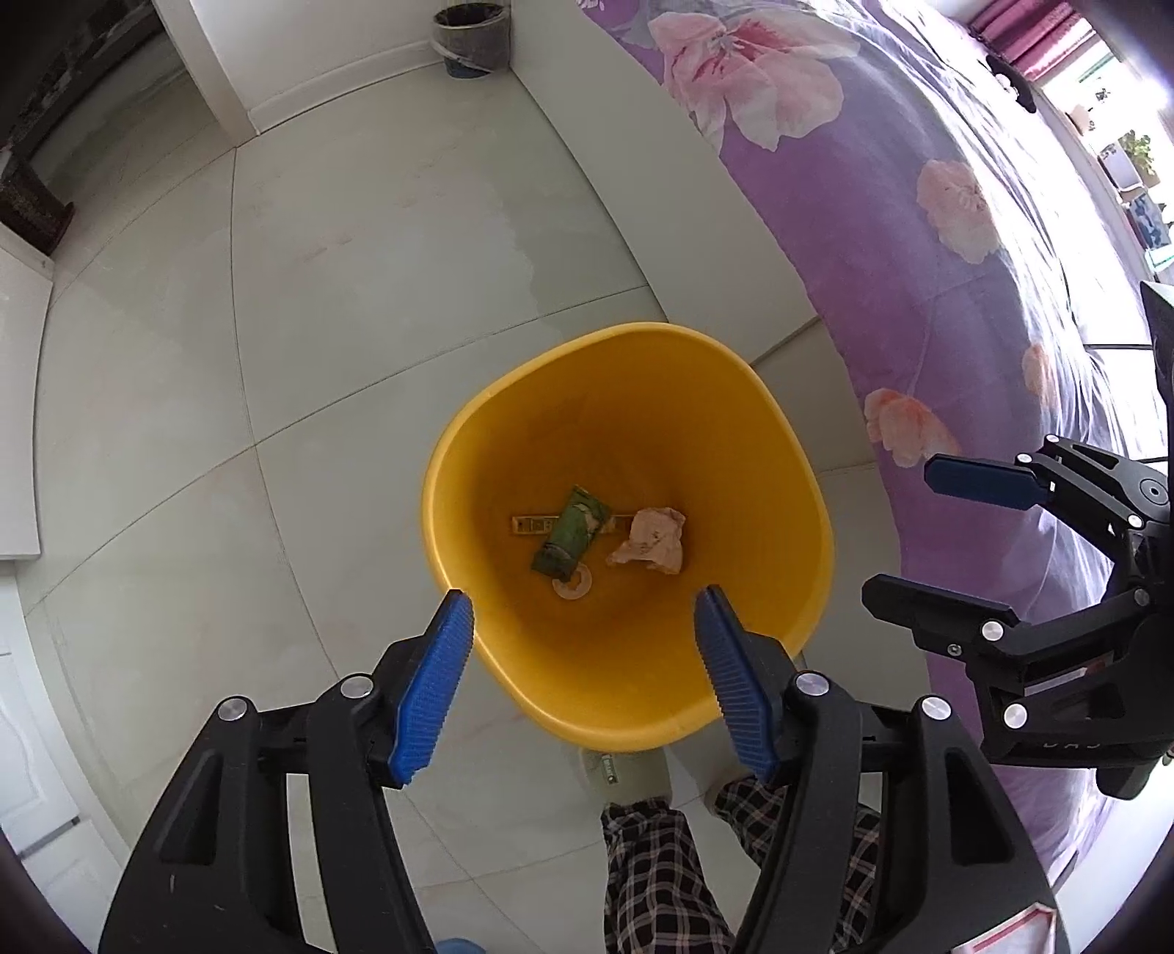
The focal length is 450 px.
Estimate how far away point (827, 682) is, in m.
0.072
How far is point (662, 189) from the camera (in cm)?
48.3
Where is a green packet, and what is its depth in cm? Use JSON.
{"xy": [585, 514], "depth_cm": 43.0}
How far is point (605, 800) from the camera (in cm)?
51.4
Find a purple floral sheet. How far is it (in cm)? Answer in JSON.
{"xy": [935, 319], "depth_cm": 20.3}
